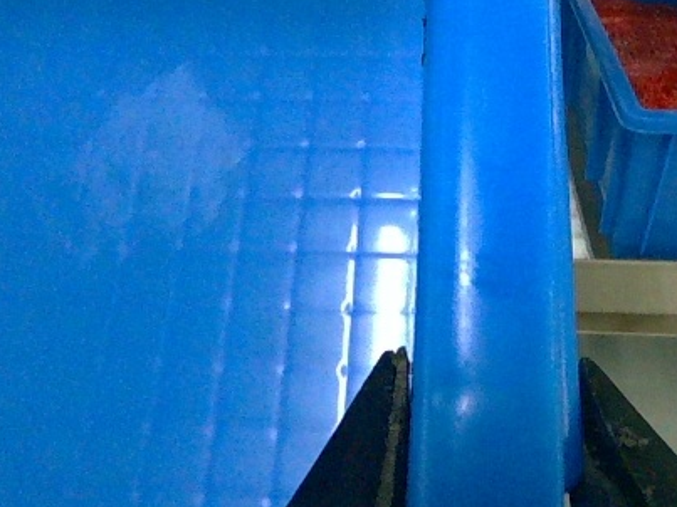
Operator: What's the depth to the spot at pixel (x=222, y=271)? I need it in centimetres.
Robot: ~24.5 centimetres
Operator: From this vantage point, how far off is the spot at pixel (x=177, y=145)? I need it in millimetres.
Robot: ~263 millimetres
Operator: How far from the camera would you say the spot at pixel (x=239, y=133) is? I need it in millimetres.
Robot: ~261 millimetres
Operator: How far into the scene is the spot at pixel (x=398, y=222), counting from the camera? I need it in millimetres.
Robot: ~242 millimetres
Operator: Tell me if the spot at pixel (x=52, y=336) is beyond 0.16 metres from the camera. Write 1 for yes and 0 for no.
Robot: 1
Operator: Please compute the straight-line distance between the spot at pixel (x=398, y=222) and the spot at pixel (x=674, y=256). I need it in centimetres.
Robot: ~48.6 centimetres
